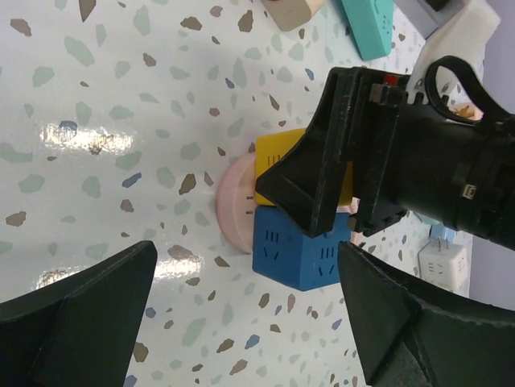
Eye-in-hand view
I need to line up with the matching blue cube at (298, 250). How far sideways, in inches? Right 1.4 in.
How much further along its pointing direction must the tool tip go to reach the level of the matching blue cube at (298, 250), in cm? Approximately 4.7 cm.
